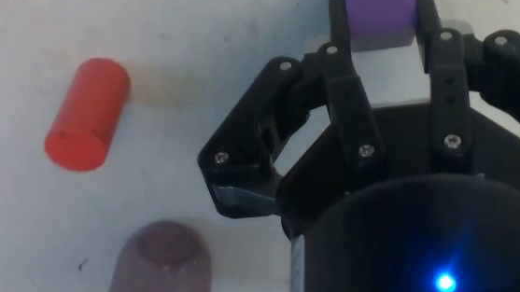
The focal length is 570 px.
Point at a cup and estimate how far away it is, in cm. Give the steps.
Position in the image: (157, 272)
Opposite edges: (115, 267), (211, 267)
Size in pixels = 211 - 115 = 96 px
Actual size ≈ 6.5 cm
Depth = focal length * actual size / size in pixels = 570 * 6.5 / 96 = 38.6 cm
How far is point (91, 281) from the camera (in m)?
0.44
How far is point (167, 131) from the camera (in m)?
0.36
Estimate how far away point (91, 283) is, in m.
0.44
